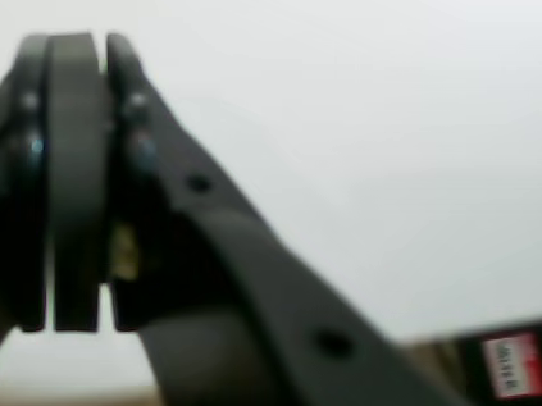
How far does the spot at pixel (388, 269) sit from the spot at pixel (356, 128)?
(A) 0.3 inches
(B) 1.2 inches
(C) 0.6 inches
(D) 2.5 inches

(B) 1.2 inches

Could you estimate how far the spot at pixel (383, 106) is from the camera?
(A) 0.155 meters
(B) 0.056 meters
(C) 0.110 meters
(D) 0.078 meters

(A) 0.155 meters

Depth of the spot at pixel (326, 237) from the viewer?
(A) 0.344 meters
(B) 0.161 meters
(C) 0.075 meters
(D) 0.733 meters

(B) 0.161 meters

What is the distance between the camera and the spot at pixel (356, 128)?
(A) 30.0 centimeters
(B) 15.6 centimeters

(B) 15.6 centimeters

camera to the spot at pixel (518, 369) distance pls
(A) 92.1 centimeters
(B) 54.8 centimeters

(A) 92.1 centimeters

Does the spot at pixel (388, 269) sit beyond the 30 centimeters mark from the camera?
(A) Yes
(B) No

(B) No

